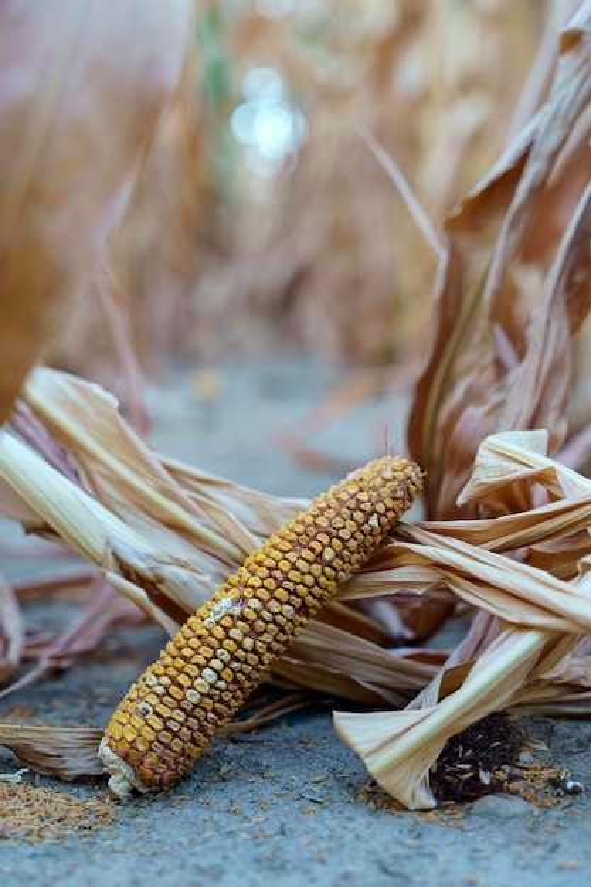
Query: Report the longest visible dimension of the corn cob seen at x=250, y=626.
Result: 18 cm
Query: Say the depth of the corn cob seen at x=250, y=626.
Result: 54 cm
